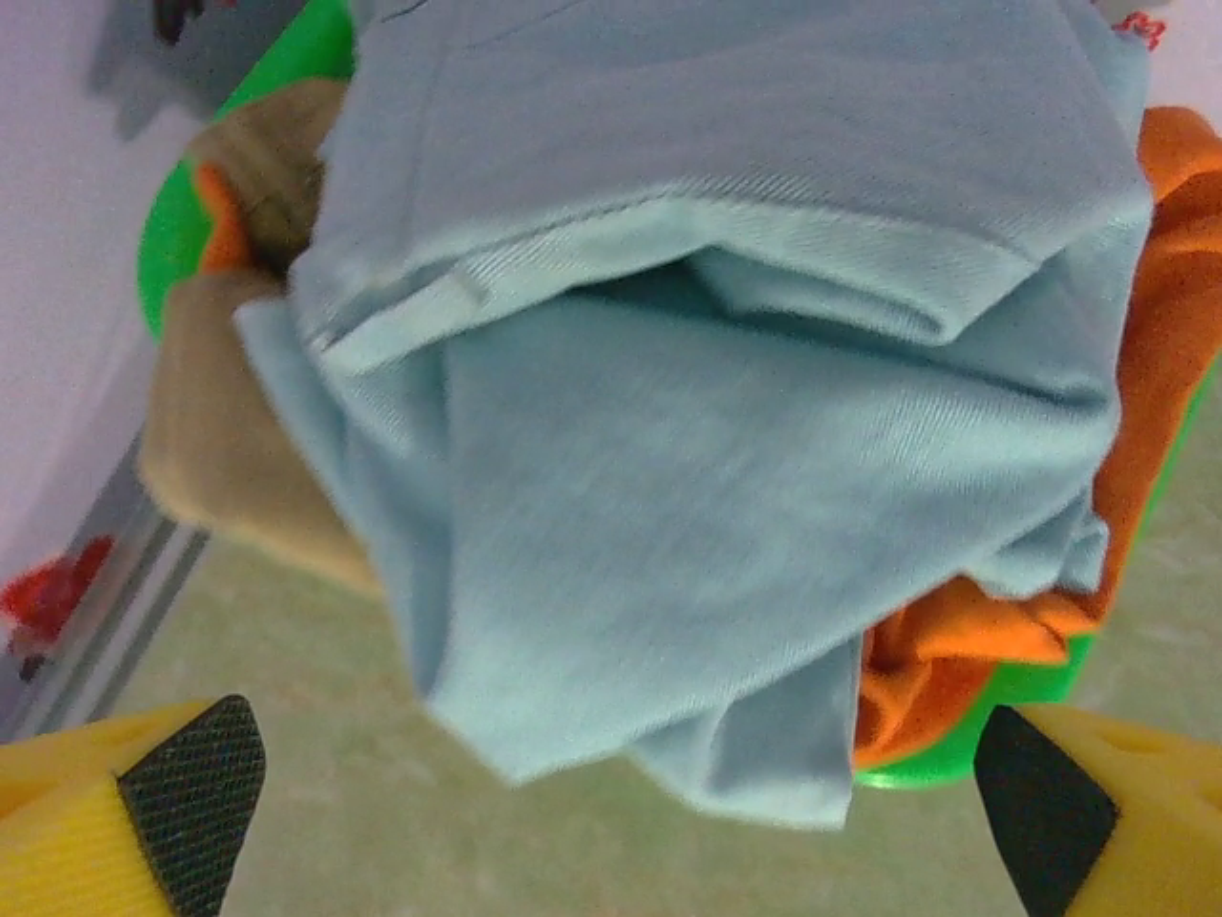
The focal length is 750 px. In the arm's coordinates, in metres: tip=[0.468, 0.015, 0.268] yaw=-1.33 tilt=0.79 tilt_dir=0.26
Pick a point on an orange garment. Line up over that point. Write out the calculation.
Orange garment: at (1165, 287)
Spot straight below the gripper: (628, 683)
Offset right in the picture ≈ 0.189 m
Offset up in the picture ≈ 0.136 m
Picture right, in the arm's axes = (cos(yaw), sin(yaw)) = (cos(-1.33), sin(-1.33)) = (0.238, -0.971)
Picture up, in the arm's axes = (-sin(yaw), cos(yaw)) = (0.971, 0.238)
Move = offset right × picture right + offset up × picture up = 0.189 × (0.238, -0.971) + 0.136 × (0.971, 0.238) = (0.177, -0.151) m
Goal = tip + move = (0.468, 0.015) + (0.177, -0.151) = (0.645, -0.136) m
Length of the move = √(0.177² + (-0.151)²) = 0.233 m
Lined up already (within 0.02 m)? 0.233 ≥ 0.02, so no
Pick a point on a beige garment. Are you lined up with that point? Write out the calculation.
Beige garment: at (230, 459)
Spot straight below the gripper: (628, 683)
Offset right in the picture ≈ -0.121 m
Offset up in the picture ≈ 0.063 m
Picture right, in the arm's axes = (cos(yaw), sin(yaw)) = (cos(-1.33), sin(-1.33)) = (0.238, -0.971)
Picture up, in the arm's axes = (-sin(yaw), cos(yaw)) = (0.971, 0.238)
Move = offset right × picture right + offset up × picture up = -0.121 × (0.238, -0.971) + 0.063 × (0.971, 0.238) = (0.032, 0.132) m
Goal = tip + move = (0.468, 0.015) + (0.032, 0.132) = (0.500, 0.147) m
Length of the move = √(0.032² + 0.132²) = 0.136 m
Lined up (within 0.02 m)? 0.136 ≥ 0.02, so no
